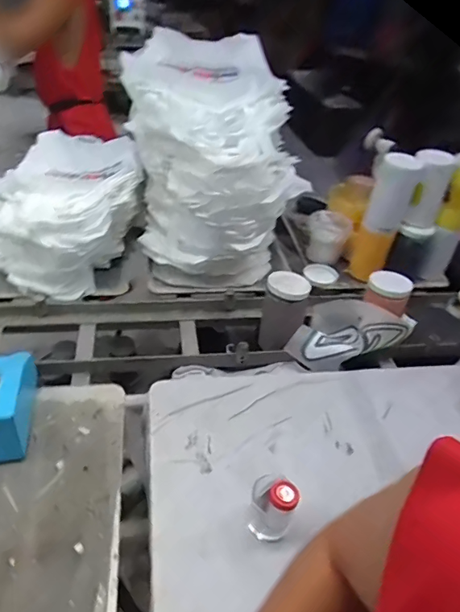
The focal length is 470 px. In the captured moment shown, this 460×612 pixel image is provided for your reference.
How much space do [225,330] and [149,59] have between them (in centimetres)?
78.6

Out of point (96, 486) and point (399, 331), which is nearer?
point (96, 486)

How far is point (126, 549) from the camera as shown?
1.289 metres

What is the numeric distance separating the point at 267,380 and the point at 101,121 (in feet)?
4.027

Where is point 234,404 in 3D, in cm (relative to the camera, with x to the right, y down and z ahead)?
(1.0, 20.5, 97.2)

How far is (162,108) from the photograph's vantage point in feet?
3.582

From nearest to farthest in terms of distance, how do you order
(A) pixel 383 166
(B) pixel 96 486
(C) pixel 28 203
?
(B) pixel 96 486 → (C) pixel 28 203 → (A) pixel 383 166

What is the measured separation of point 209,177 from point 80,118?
96.6 cm

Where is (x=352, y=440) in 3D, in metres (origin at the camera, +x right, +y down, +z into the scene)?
(0.234, 0.257, 0.898)

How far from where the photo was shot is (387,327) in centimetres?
104.8

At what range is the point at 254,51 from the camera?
4.103ft

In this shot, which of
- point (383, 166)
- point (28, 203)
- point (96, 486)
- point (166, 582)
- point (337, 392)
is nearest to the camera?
point (166, 582)

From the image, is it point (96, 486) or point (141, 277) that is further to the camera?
point (141, 277)

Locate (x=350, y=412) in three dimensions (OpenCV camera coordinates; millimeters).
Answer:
(242, 215, 949)

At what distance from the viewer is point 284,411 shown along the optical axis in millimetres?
919

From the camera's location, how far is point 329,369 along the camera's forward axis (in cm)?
105.2

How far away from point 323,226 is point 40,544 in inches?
40.18

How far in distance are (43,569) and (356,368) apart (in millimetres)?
717

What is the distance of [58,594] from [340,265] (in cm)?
103.8

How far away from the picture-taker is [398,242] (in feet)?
4.207

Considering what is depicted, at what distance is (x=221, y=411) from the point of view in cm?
93.9

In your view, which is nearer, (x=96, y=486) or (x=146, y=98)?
(x=96, y=486)

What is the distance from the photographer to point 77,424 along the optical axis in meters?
0.874
